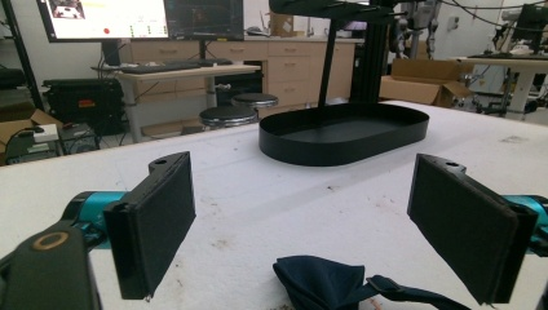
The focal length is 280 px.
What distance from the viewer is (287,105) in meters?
3.242

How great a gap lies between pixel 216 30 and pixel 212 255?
192.6 centimetres

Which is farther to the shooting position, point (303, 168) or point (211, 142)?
point (211, 142)

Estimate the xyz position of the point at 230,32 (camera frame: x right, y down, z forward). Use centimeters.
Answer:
(-29.7, -83.5, 190.9)

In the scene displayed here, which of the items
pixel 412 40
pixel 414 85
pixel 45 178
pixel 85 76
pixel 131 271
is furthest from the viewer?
pixel 412 40

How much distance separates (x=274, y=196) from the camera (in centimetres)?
26.8

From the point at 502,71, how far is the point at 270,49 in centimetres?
354.8

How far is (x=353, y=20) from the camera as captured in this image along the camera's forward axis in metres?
0.440

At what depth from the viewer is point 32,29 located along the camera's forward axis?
2325 millimetres

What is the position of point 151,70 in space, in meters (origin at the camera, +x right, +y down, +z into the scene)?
(-0.602, -0.418, 1.375)

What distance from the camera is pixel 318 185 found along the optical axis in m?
0.291

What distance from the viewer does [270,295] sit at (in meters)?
0.163

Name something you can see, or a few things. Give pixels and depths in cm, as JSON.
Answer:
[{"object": "dark blue cloth", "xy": [336, 286], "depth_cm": 15.8}]

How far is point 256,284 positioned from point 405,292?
3.29 inches

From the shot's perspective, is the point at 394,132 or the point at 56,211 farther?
the point at 394,132

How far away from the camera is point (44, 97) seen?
2258 millimetres

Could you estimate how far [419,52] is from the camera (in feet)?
11.648

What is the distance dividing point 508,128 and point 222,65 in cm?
163.3
